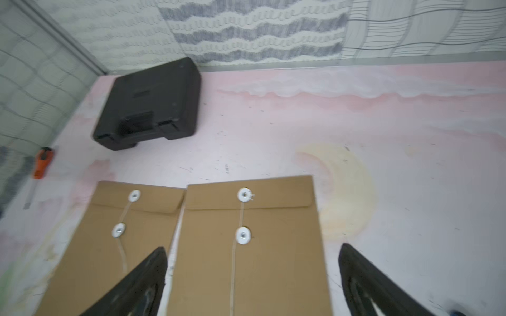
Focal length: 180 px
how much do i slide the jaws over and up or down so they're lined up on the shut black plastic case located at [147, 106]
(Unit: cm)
23.1 centimetres to the left / 0.2 centimetres up.
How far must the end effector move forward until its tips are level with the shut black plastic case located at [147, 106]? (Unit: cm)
Roughly 32.9 centimetres.
